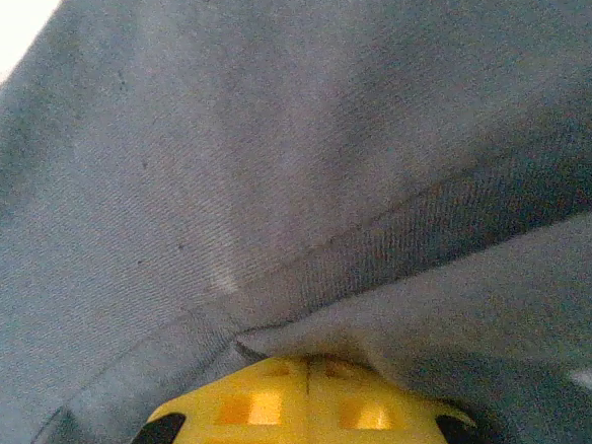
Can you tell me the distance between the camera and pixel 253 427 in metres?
0.06

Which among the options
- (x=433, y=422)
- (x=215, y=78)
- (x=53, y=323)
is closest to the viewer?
(x=433, y=422)

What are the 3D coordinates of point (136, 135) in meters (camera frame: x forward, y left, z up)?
(0.093, 0.037, 0.020)

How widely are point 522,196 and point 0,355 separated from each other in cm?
14.1

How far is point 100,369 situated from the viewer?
0.11m

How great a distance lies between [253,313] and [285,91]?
0.05 m

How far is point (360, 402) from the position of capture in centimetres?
7.1

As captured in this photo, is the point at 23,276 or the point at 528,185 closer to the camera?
the point at 528,185

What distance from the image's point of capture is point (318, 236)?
85mm

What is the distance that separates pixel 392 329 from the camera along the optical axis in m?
0.07

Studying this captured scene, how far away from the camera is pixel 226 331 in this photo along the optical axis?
0.10m

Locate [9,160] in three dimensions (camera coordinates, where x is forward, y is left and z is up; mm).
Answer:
(102, 72, 16)

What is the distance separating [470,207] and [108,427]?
0.357 ft

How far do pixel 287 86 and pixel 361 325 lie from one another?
0.05 metres

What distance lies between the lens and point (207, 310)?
95 mm

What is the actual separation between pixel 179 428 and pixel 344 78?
2.67 inches

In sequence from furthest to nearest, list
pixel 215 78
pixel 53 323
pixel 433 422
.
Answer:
pixel 53 323
pixel 215 78
pixel 433 422

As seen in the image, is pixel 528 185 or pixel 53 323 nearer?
pixel 528 185

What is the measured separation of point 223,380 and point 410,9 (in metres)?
0.08

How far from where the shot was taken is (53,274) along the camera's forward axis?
4.14 inches

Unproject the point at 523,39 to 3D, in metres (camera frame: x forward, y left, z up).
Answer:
(0.071, -0.041, 0.033)

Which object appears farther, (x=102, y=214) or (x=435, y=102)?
(x=102, y=214)

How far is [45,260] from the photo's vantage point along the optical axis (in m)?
0.10
